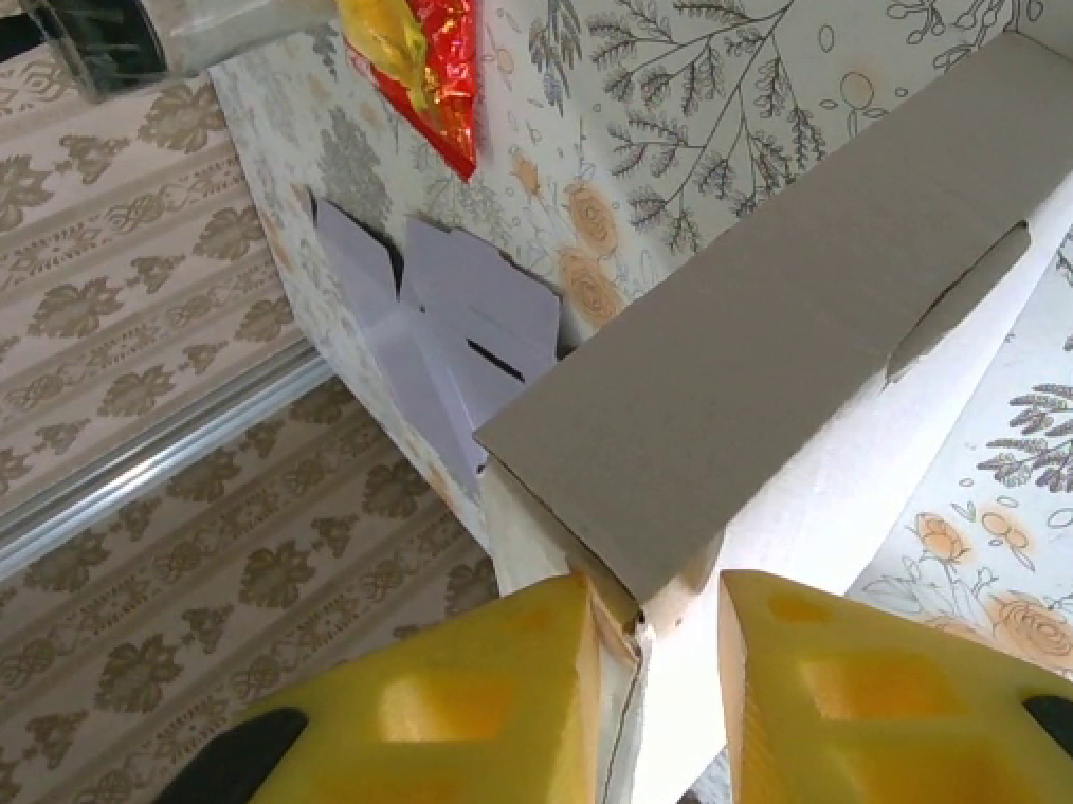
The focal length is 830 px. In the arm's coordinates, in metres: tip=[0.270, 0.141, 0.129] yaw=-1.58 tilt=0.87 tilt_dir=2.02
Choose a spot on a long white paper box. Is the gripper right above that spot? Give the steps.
Long white paper box: pixel (817, 320)
Spot straight below the gripper: (747, 533)
Gap right in the picture: about -0.010 m (as if seen from straight overhead; perspective puts the point's pixel right of the landing spot)
Gap up in the picture: about 0.013 m
Picture right, in the arm's axes = (cos(yaw), sin(yaw)) = (cos(-1.58), sin(-1.58)) = (-0.009, -1.000)
Picture up, in the arm's axes = (-sin(yaw), cos(yaw)) = (1.000, -0.009)
Move = gap right * picture right + gap up * picture up = -0.010 * (-0.009, -1.000) + 0.013 * (1.000, -0.009) = (0.013, 0.010) m
New position = tip + move = (0.270, 0.141) + (0.013, 0.010) = (0.283, 0.151) m
Length of the move = sqrt(0.013^2 + 0.010^2) = 0.016 m
Lined up (within 0.02 m)? 0.016 < 0.02, so yes
